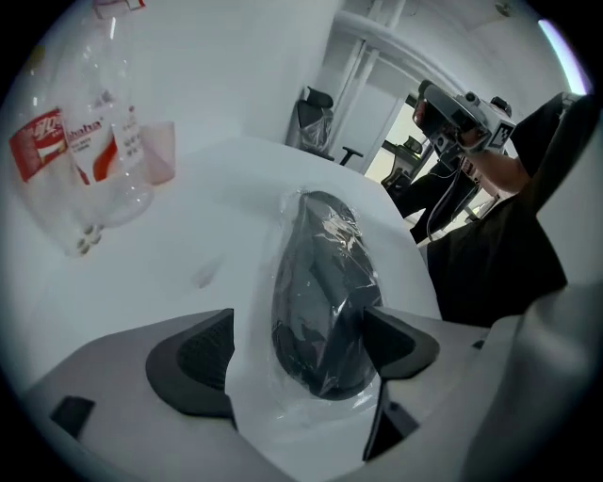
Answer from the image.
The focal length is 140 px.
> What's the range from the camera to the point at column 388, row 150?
184.8 cm
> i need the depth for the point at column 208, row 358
6.1 cm
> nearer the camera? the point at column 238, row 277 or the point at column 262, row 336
the point at column 262, row 336
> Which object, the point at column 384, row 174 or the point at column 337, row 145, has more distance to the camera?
the point at column 384, row 174
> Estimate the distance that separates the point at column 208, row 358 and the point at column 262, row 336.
4.6 cm
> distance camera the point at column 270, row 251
15.8 cm
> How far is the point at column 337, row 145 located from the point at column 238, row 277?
198.6 cm
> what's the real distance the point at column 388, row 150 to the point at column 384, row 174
41.2 cm
